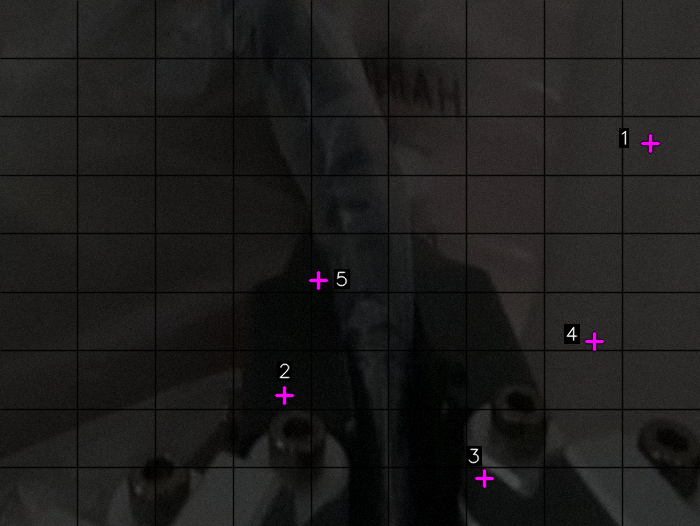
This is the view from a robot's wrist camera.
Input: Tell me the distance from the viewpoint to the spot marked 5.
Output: 0.12 m
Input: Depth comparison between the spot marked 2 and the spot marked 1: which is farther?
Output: the spot marked 1
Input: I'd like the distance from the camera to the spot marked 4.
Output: 0.40 m
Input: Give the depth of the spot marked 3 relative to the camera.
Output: 0.09 m
